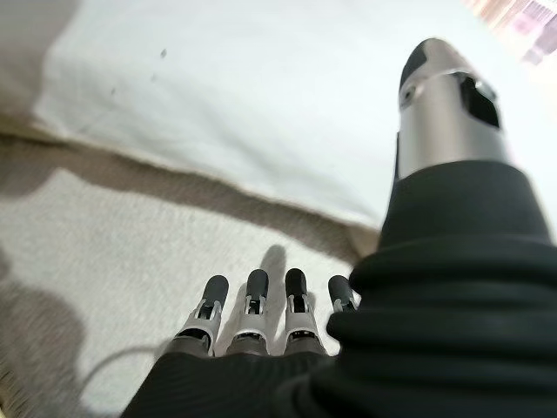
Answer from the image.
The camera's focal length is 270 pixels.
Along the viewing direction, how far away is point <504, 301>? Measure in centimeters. 4.5cm
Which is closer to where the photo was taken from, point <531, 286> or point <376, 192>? point <531, 286>
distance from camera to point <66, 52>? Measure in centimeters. 16.2cm
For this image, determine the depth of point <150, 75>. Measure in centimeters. 16.3cm
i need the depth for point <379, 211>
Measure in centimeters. 15.7cm
